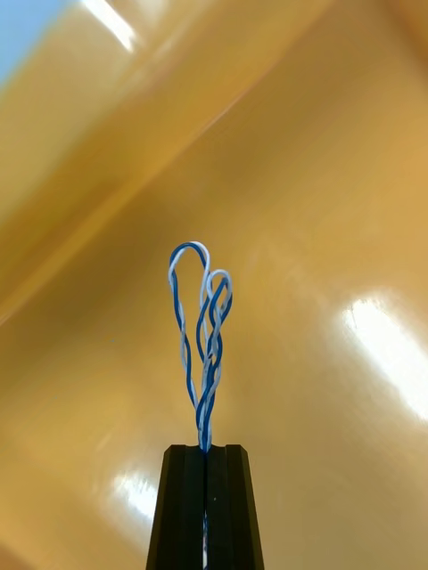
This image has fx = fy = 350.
Query: Camera distance of the spot at pixel <279, 48>? Don't use digits.
Result: Eleven centimetres.
Query: The spot at pixel <74, 388> or the spot at pixel <380, 117>: which one is farther away from the camera?
Result: The spot at pixel <74, 388>.
Query: How far from the camera would you say the spot at pixel <400, 204> is? Don't use digits.
Result: Twelve centimetres.
Query: Which is the far one, the spot at pixel <350, 131> or the spot at pixel <152, 335>?
Result: The spot at pixel <152, 335>.
Query: The spot at pixel <350, 131> and the spot at pixel <188, 350>: distance? Don't use digits.
Result: Ten centimetres.
Query: What's the depth to the spot at pixel <188, 350>? Don't use digits.
Result: Fourteen centimetres.
